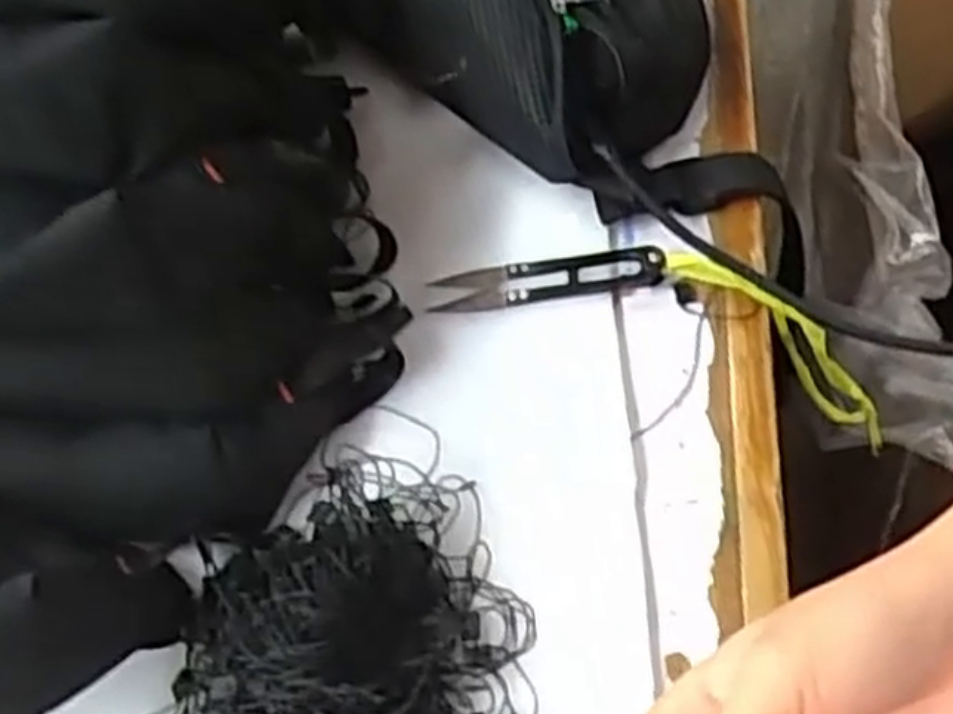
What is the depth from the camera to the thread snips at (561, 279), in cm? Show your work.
Edge pixels: (428, 307), (665, 272)
True span parallel to the image plane: about 10.2 cm
Span in pixels = sqrt((665 - 428)^2 + (307 - 272)^2) = 240 px
Focal length: about 1130 px
Depth = focal length * true span / span in pixels = 1130 * 10.2 / 240 = 48.0 cm
